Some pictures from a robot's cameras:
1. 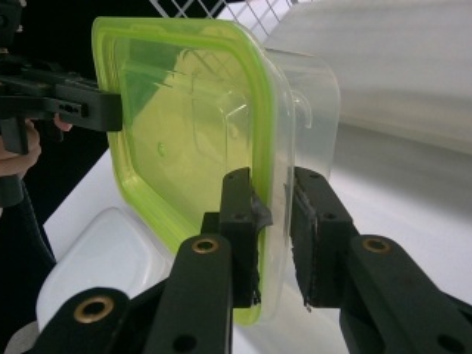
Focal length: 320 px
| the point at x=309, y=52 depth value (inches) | 13.6 |
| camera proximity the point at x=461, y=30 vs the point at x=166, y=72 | point at x=166, y=72 |
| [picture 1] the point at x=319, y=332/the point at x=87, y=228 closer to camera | point at x=319, y=332 |
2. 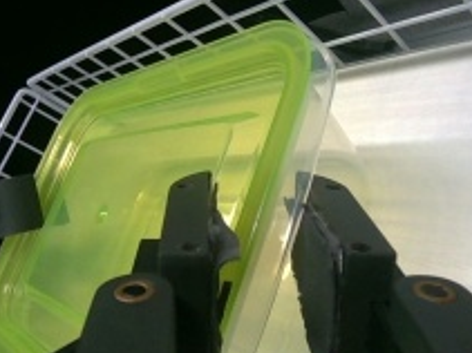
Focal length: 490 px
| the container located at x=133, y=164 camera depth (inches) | 7.6 |
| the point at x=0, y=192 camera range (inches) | 7.7 |
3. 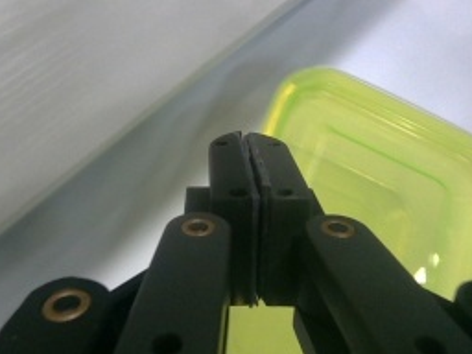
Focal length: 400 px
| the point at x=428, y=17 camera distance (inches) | 10.5 |
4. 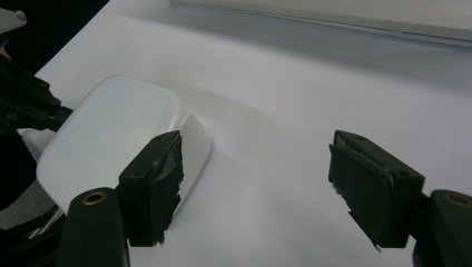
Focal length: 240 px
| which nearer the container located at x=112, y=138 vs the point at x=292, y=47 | container located at x=112, y=138 |
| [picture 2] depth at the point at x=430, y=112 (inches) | 5.7 |
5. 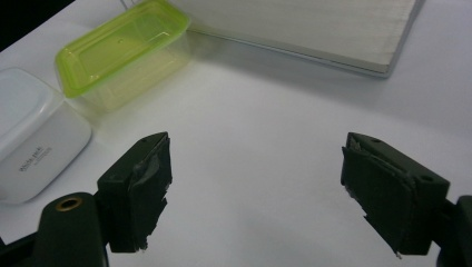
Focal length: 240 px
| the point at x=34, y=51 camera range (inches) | 16.2 |
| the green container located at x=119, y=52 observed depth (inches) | 10.5 |
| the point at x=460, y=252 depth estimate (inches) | 2.3 |
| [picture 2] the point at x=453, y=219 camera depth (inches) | 5.0 |
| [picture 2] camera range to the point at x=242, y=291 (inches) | 3.7 |
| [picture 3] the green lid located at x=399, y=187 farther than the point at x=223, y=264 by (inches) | 6.0 |
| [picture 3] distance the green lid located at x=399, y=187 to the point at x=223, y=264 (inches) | 6.9 |
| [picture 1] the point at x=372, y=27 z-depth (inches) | 12.1 |
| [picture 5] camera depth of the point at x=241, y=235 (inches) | 7.1 |
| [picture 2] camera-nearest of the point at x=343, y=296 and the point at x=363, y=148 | point at x=343, y=296 |
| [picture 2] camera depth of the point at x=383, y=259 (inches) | 2.9 |
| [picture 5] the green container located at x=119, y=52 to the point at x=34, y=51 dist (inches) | 10.4 |
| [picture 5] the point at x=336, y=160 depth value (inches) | 7.7 |
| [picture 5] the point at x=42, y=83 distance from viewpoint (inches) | 9.1 |
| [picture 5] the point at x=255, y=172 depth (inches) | 8.0 |
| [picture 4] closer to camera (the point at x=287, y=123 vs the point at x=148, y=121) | point at x=148, y=121 |
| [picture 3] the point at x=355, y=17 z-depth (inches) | 9.9 |
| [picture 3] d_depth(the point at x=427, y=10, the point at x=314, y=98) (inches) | 1.7 |
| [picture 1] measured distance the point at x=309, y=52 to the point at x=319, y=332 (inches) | 10.8 |
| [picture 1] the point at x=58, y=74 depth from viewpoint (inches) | 9.3 |
